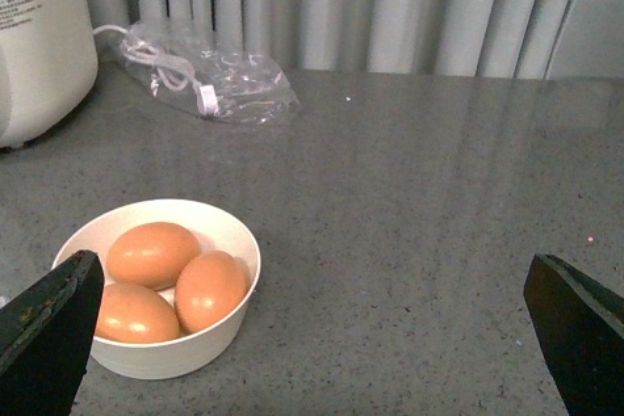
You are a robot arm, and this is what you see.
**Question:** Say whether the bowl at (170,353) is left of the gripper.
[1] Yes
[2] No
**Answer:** [1] Yes

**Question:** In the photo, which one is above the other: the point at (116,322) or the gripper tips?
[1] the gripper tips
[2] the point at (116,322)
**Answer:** [1] the gripper tips

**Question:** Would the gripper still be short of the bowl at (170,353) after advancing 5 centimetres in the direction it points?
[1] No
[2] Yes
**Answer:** [2] Yes

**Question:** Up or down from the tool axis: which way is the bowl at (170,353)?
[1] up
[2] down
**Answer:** [2] down

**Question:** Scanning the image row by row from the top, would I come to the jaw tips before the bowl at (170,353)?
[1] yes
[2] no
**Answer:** [1] yes

